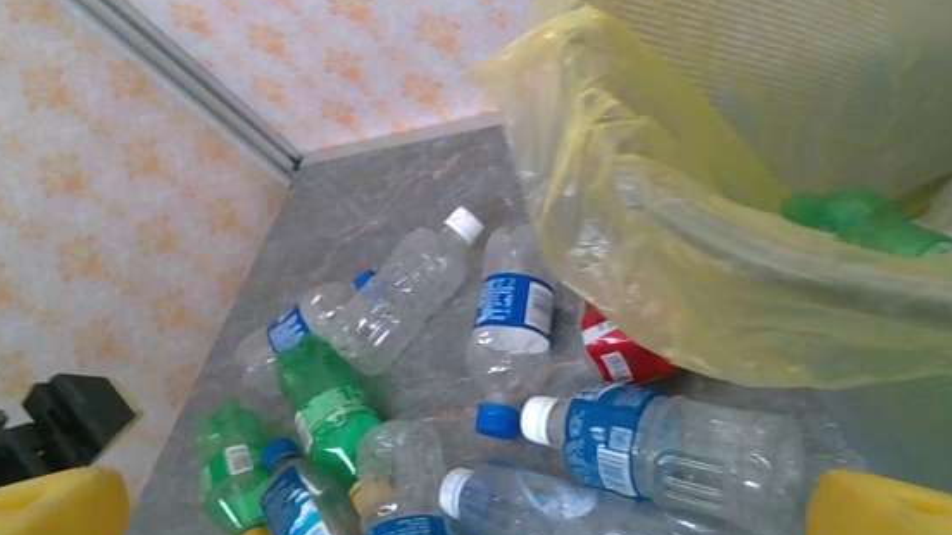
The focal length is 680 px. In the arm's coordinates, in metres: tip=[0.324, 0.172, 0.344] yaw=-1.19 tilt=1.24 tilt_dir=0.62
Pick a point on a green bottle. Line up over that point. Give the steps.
Green bottle: pixel (856, 218)
Going straight down, the gripper lands: below the picture
Offset right in the picture ≈ 0.073 m
Offset up in the picture ≈ 0.171 m
Picture right, in the arm's axes = (cos(yaw), sin(yaw)) = (cos(-1.19), sin(-1.19)) = (0.372, -0.928)
Picture up, in the arm's axes = (-sin(yaw), cos(yaw)) = (0.928, 0.372)
Move = offset right × picture right + offset up × picture up = 0.073 × (0.372, -0.928) + 0.171 × (0.928, 0.372) = (0.186, -0.004) m
Target = tip + move = (0.324, 0.172) + (0.186, -0.004) = (0.510, 0.168) m
Distance to move = √(0.186² + (-0.004)²) = 0.186 m
Lined up to begin with (within 0.02 m)? 0.186 ≥ 0.02, so no
